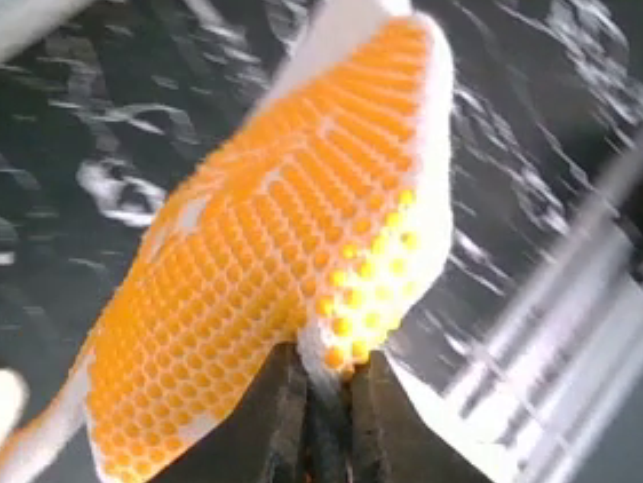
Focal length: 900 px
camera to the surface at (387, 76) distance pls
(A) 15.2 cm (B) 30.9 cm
(A) 15.2 cm
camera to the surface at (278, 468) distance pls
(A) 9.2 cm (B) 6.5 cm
(A) 9.2 cm
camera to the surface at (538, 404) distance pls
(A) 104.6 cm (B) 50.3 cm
(B) 50.3 cm
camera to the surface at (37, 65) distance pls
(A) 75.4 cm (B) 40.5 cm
(B) 40.5 cm
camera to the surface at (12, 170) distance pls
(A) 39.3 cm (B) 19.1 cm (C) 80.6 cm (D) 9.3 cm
(A) 39.3 cm
